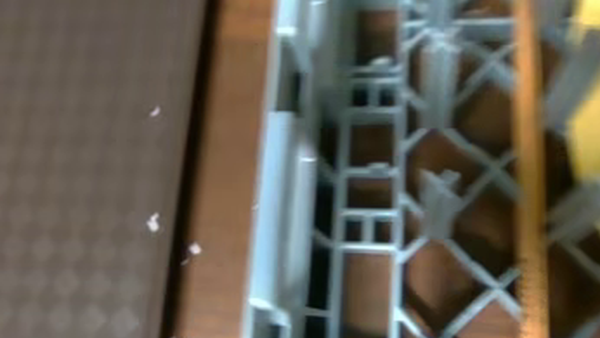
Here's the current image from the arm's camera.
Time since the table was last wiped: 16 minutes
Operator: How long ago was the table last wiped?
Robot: 16 minutes ago
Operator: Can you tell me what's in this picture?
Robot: A blurry close-up shows a plastic lattice basket with a thin wooden stick over it, beside a dark patterned surface with a few white specks.
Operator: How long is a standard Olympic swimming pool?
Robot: 50 metres
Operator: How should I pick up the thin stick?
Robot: Grip it gently around its middle and lift it straight up so it doesn't catch on the lattice.
Operator: Camera-wise, the chopstick @ (526, 175) or pixel (254, 18), which is closer?
Robot: the chopstick @ (526, 175)
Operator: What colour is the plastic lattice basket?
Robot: Bluish grey
